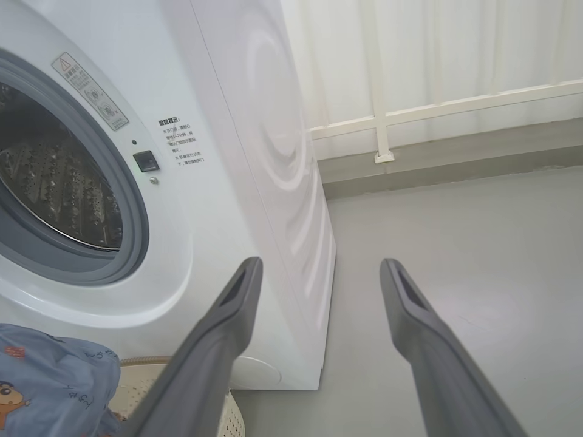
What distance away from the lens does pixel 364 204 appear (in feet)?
3.53

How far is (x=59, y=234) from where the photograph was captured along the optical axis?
0.57 m

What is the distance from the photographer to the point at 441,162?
1.04m

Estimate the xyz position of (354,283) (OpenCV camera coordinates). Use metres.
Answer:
(0.160, 0.165, 0.741)

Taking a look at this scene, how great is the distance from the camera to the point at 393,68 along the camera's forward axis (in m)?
1.06

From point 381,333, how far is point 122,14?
61.0 centimetres

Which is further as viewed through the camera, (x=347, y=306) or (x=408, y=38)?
(x=408, y=38)

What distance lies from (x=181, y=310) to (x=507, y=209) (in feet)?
2.92

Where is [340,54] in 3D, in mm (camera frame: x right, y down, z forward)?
(170, -565, 1071)

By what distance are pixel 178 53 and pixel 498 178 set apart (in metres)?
1.07

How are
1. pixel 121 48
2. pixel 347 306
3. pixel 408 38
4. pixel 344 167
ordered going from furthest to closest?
1. pixel 344 167
2. pixel 408 38
3. pixel 347 306
4. pixel 121 48

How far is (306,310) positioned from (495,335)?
35.3cm

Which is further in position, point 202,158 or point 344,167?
point 344,167

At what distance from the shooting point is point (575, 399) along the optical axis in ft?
1.25

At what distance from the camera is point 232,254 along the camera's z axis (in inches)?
14.15

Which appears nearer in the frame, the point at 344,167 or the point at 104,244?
the point at 104,244

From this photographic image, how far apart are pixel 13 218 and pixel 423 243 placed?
0.88 meters

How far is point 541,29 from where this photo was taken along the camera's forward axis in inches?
36.13

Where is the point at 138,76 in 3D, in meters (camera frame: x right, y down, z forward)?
(-0.132, -0.123, 0.278)

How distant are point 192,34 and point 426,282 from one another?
0.64m

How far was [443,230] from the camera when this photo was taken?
32.27 inches

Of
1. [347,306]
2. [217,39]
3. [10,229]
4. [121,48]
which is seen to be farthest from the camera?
[347,306]

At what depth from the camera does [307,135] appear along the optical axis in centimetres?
68.3
